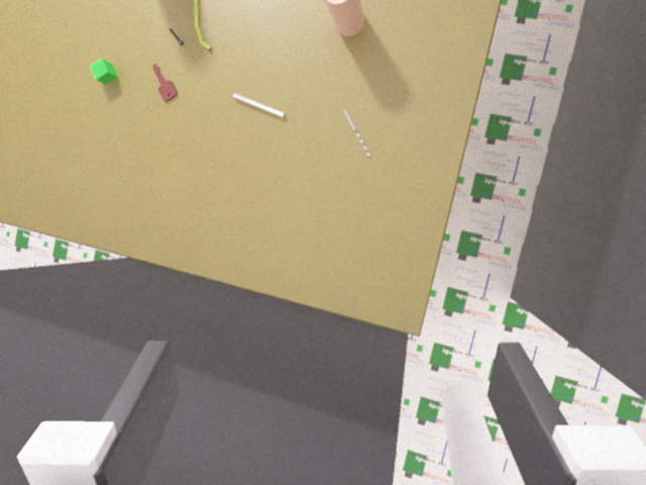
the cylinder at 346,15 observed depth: 16.4 inches.
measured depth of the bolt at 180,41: 19.5 inches.
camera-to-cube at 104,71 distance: 19.8 inches.
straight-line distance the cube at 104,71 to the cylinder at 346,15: 11.4 inches.
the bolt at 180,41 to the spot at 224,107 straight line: 3.6 inches.
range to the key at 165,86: 19.8 inches.
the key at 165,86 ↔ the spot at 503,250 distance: 35.4 inches.
